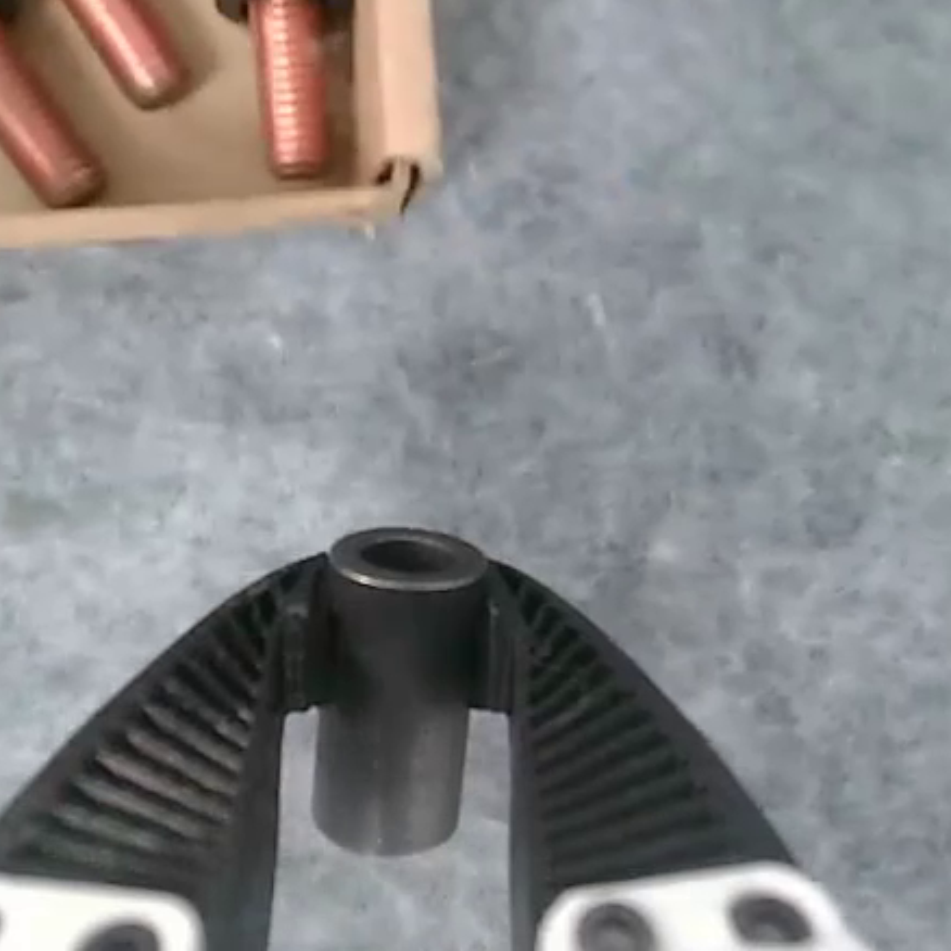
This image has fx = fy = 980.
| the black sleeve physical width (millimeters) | 19 |
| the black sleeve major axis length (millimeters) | 39 |
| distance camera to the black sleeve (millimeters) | 115 |
